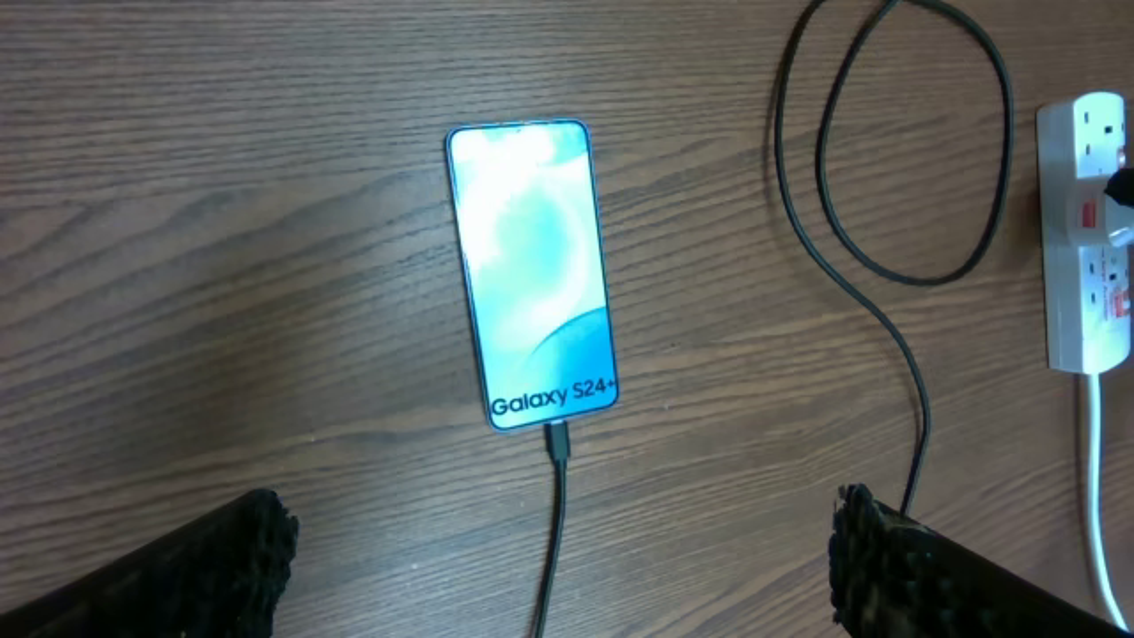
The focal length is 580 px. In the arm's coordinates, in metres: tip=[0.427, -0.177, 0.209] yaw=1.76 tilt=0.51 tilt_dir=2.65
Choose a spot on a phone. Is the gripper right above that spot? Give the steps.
Phone: pixel (521, 171)
Going straight down, the gripper lands at: (427, 357)
Gap right in the picture: about 0.047 m
Gap up in the picture: about 0.097 m
Picture right, in the arm's axes = (cos(yaw), sin(yaw)) = (cos(1.76), sin(1.76)) = (-0.188, 0.982)
Picture up, in the arm's axes = (-sin(yaw), cos(yaw)) = (-0.982, -0.188)
Move = gap right * picture right + gap up * picture up = 0.047 * (-0.188, 0.982) + 0.097 * (-0.982, -0.188) = (-0.104, 0.028) m
Goal = tip + move = (0.427, -0.177) + (-0.104, 0.028) = (0.323, -0.149) m
Length of the move = sqrt((-0.104)^2 + 0.028^2) = 0.108 m
Lined up (within 0.02 m)? 0.108 >= 0.02, so no
